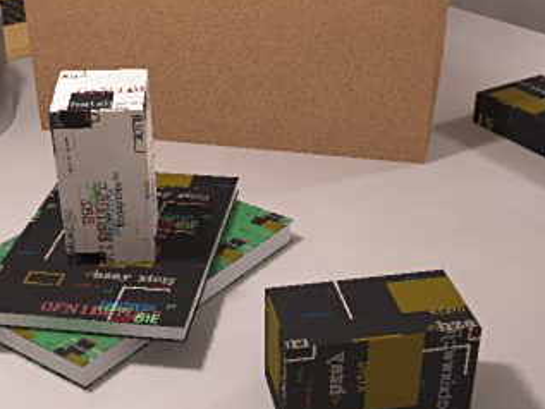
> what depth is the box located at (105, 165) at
about 67.6 cm
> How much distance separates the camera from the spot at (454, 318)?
about 58.5 cm
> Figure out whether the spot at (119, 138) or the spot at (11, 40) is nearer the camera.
the spot at (119, 138)
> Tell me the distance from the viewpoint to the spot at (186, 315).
about 65.5 cm
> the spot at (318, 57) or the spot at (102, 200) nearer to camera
the spot at (102, 200)
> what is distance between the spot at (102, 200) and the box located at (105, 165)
about 2.8 cm
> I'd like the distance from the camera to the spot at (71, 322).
about 65.7 cm
